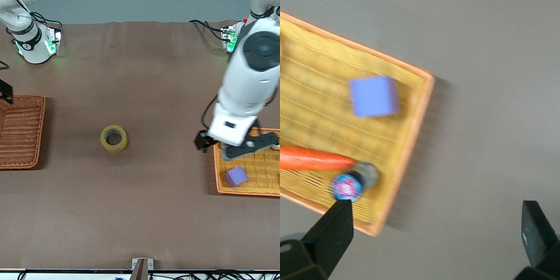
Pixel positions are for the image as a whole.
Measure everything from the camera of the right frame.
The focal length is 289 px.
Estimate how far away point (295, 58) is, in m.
0.53
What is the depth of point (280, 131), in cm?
53.2
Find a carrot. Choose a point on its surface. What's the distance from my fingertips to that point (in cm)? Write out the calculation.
Where the fingertips would meet: at (437, 217), depth: about 16.4 cm
Carrot: at (308, 157), depth: about 50.4 cm
Forward = object depth - fingertip depth = 50.4 - 16.4 = 34.0 cm
Right of the fingertips: about -24.8 cm
Down from the fingertips: about 2.4 cm
Total distance = sqrt(forward^2 + right^2 + down^2) = sqrt(34.0^2 + (-24.8)^2 + 2.4^2) = 42.2 cm
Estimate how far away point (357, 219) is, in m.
0.48
